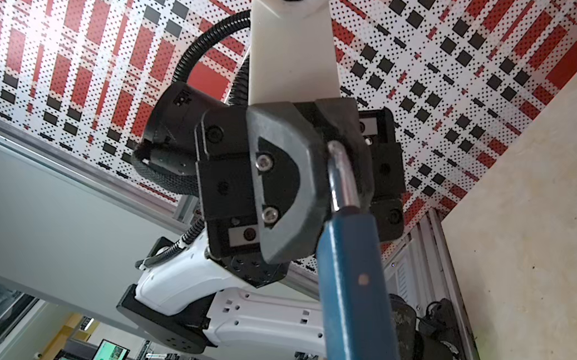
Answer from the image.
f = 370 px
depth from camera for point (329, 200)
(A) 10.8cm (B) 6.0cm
A

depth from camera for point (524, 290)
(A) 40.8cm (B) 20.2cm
A

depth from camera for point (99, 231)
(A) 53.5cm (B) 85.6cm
B

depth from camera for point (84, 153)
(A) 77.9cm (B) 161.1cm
A

